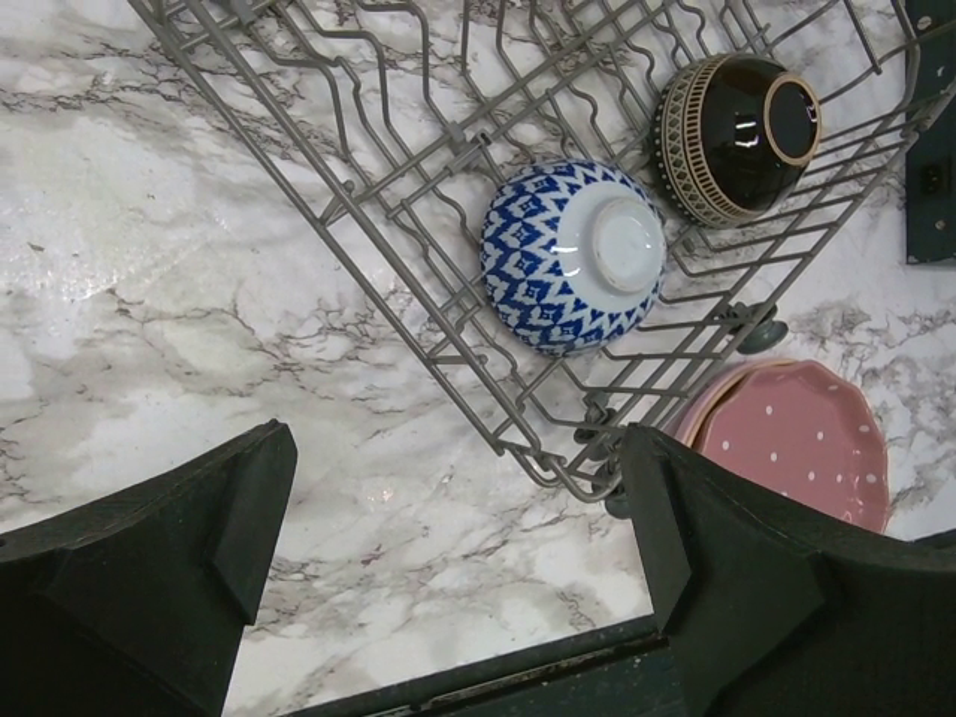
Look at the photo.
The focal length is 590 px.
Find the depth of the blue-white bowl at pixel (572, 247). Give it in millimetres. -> Maybe 295 mm.
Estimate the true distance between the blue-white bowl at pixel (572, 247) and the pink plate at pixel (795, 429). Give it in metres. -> Approximately 0.244 m.
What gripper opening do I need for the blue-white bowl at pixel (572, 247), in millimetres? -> Something like 99 mm.
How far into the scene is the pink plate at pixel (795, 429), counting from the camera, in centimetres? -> Roughly 42.0 cm from the viewpoint.
